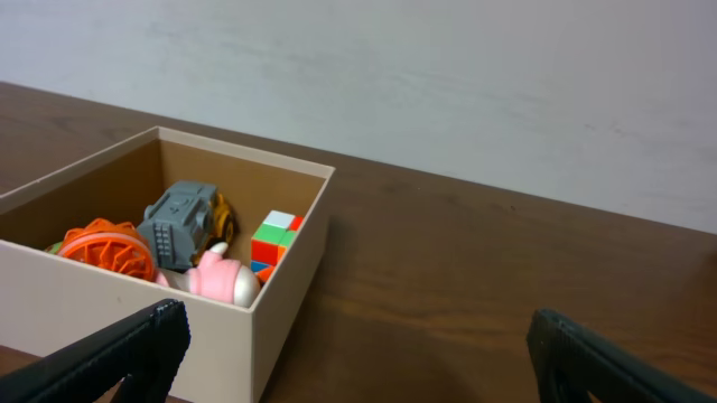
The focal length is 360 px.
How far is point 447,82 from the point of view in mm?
529

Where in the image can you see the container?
(286, 292)

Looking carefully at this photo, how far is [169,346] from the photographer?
0.293ft

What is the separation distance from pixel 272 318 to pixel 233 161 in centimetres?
18.2

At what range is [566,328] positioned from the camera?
8.1 centimetres

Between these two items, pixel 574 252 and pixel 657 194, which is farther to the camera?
pixel 657 194

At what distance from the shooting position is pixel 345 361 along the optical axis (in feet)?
0.923

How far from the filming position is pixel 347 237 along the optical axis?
1.376ft

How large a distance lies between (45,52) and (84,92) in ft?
0.269

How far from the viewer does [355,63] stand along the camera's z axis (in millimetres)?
532

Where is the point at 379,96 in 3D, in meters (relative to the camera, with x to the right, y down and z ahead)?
(0.037, -0.157, 0.552)

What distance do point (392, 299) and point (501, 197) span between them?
319 millimetres

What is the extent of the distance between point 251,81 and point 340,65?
0.146 m

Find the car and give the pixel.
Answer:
(180, 218)

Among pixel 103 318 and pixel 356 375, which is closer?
pixel 103 318

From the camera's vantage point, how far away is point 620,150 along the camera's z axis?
547 millimetres

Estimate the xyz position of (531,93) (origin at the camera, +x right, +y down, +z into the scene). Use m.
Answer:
(0.256, -0.154, 0.524)

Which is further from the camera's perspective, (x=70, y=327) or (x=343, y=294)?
(x=343, y=294)

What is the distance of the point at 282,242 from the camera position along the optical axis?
0.308 meters
